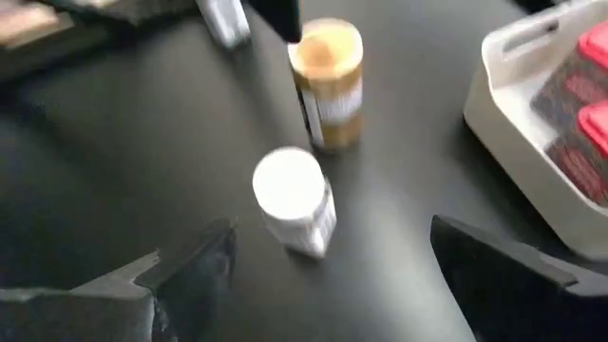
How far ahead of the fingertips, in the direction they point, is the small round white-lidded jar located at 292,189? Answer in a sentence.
Measured along the approach axis, the fingertips are short of the small round white-lidded jar located at 292,189 by 9.2 cm.
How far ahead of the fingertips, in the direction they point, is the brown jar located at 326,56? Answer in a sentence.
Measured along the approach axis, the fingertips are short of the brown jar located at 326,56 by 16.4 cm.
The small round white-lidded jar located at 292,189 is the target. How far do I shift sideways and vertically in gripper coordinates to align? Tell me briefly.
The gripper should go 1.8 cm left and 2.7 cm down.
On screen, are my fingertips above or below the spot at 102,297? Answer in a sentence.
The fingertips appear above the spot at 102,297 in the image.
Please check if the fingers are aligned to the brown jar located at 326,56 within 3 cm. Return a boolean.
False
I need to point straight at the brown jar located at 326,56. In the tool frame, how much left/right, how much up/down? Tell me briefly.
The gripper should go 0.7 cm right and 5.6 cm up.
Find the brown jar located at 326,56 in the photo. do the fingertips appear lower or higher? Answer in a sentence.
In the photo, the fingertips appear lower than the brown jar located at 326,56.
